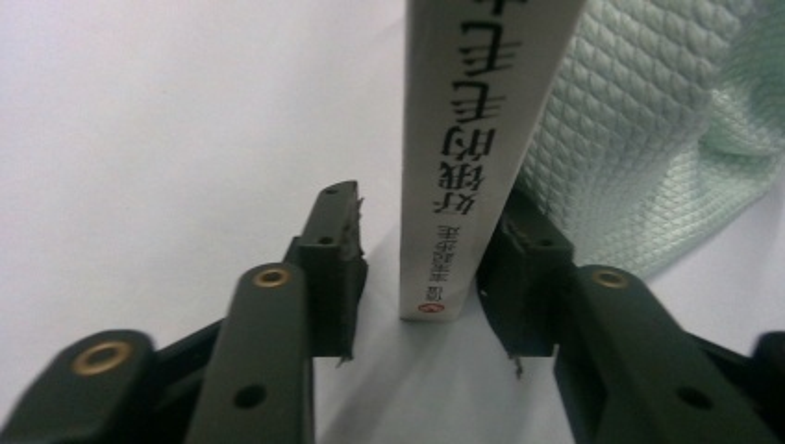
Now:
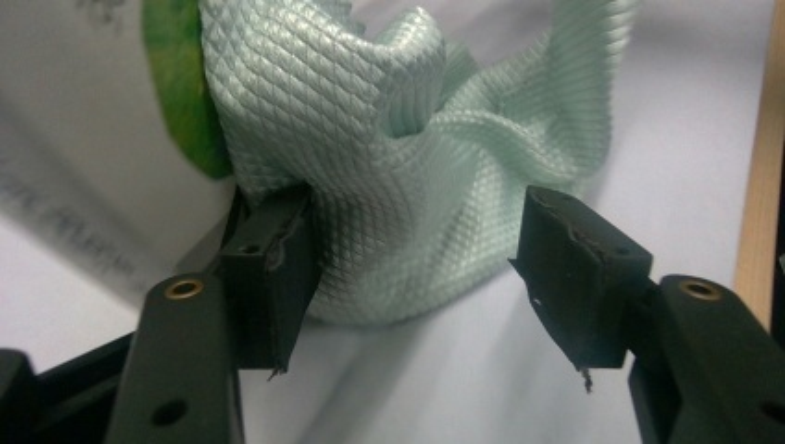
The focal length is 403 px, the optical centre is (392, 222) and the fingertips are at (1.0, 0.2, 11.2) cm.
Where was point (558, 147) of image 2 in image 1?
[761, 115]
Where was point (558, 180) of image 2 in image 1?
[756, 152]
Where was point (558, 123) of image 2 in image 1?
[762, 87]
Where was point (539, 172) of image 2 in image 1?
[735, 144]
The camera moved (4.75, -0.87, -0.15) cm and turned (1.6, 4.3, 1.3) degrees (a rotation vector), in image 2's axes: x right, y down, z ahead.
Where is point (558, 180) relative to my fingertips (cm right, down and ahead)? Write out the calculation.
In image 1: (756, 152)
Lens distortion: small
Corrected for the turn = (756, 152) rotated by (-1.6, -4.3, -1.3) degrees = (702, 160)
Disparity in x = 702 - 558 = 144 px
Pixels from centre = 702 - 392 = 310 px
Depth = (focal length · move right - pixels from centre · move ahead) / disparity = (403 · 4.75 - 310 · (-0.15)) / 144 = (1914.25 - (-46.5)) / 144 = 1960.75 / 144 = 13.6 cm
Right of the camera = (x - centre x) · depth / focal length = (558 - 392) · 13.6 / 403 = 5.6 cm
Down from the camera = (y - centre y) · depth / focal length = (180 - 222) · 13.6 / 403 = -1.4 cm
Offset = (right, down, depth) - fingertips = (5.6, -1.4, 13.6) - (1.0, 0.2, 11.2) = (4.6, -1.6, 2.4) cm
Would the fingertips close on that exact spot? no
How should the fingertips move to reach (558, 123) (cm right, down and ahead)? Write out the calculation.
In image 1: (762, 87)
Lens distortion: small
Corrected for the turn = (762, 87) rotated by (-1.6, -4.3, -1.3) degrees = (704, 100)
Disparity in x = 704 - 558 = 146 px
Pixels from centre = 704 - 392 = 312 px
Depth = (focal length · move right - pixels from centre · move ahead) / disparity = (403 · 4.75 - 312 · (-0.15)) / 146 = (1914.25 - (-46.8)) / 146 = 1961.05 / 146 = 13.4 cm
Right of the camera = (x - centre x) · depth / focal length = (558 - 392) · 13.4 / 403 = 5.5 cm
Down from the camera = (y - centre y) · depth / focal length = (123 - 222) · 13.4 / 403 = -3.3 cm
Offset = (right, down, depth) - fingertips = (5.5, -3.3, 13.4) - (1.0, 0.2, 11.2) = (4.5, -3.5, 2.2) cm
Would the fingertips close on that exact spot? no
